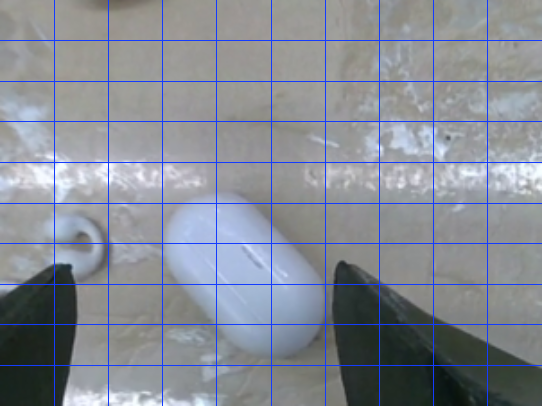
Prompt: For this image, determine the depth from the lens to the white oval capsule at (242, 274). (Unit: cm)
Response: 21.6

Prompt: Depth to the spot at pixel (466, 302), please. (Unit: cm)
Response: 22.6

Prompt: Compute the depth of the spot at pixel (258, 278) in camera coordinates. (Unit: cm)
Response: 21.5

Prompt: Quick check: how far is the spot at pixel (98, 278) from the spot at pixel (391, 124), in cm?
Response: 13.1

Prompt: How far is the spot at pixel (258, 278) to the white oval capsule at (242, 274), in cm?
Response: 0.6

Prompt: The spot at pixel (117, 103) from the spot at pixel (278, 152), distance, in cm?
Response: 7.2

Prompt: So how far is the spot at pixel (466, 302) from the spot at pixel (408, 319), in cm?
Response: 12.9

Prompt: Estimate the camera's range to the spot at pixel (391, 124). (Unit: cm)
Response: 23.6

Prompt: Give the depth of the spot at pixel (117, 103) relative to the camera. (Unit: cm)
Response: 25.7

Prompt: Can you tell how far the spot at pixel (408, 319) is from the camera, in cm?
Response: 10.7

